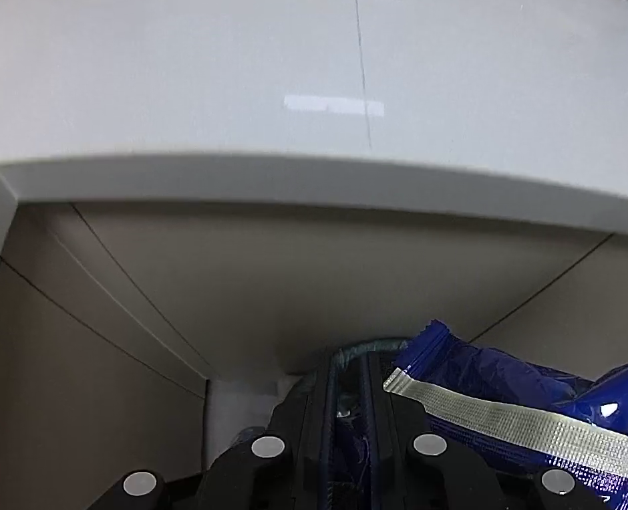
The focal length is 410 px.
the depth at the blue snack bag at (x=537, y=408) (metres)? The camera is 0.083 metres from the blue snack bag at (x=537, y=408).
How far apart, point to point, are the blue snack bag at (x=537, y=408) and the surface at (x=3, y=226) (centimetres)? roughly 26.2 centimetres
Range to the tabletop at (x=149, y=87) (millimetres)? Close to 194 millimetres.
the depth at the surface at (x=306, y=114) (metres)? Approximately 0.187 metres.
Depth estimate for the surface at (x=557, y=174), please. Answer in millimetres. About 182 millimetres from the camera.
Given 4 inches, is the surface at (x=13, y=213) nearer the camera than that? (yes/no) no
